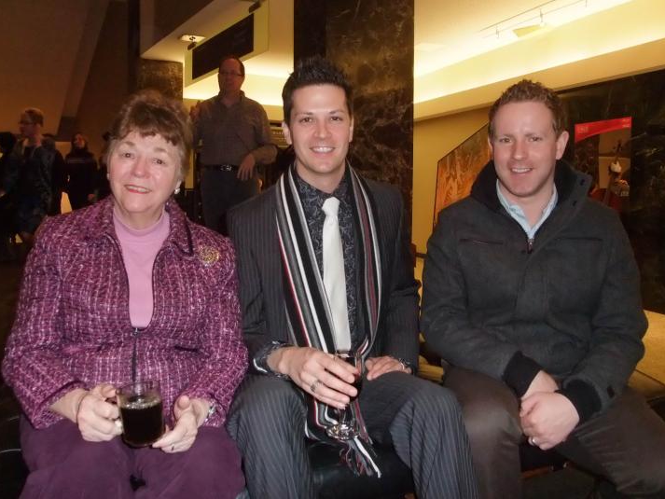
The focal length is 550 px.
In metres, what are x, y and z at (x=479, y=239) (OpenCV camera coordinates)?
(0.54, -0.04, 2.02)

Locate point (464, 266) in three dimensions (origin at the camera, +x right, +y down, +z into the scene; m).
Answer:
(0.49, 0.06, 2.03)

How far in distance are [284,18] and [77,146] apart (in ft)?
10.7

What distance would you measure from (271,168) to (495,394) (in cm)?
913

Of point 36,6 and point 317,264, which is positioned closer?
point 317,264

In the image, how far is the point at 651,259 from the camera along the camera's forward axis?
5.48 metres

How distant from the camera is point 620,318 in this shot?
194cm

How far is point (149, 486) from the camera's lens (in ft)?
4.76

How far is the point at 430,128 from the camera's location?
31.4 feet

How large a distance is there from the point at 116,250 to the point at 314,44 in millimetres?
2467

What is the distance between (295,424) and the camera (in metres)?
1.59

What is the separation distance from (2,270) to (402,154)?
4693 mm

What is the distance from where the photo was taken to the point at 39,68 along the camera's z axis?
14420 millimetres

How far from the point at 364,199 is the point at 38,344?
119cm

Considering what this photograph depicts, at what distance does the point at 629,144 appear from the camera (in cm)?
552

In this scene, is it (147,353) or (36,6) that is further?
(36,6)

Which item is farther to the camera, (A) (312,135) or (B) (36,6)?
(B) (36,6)

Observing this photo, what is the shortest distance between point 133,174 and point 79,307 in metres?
0.43

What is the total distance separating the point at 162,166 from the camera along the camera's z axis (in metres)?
1.75

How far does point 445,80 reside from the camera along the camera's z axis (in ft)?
29.3

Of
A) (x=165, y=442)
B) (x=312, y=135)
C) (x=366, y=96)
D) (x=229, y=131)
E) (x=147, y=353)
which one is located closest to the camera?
(x=165, y=442)

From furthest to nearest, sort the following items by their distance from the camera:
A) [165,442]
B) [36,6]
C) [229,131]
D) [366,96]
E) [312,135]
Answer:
[36,6] → [229,131] → [366,96] → [312,135] → [165,442]

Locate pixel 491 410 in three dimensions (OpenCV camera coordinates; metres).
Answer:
(0.49, 0.50, 1.72)
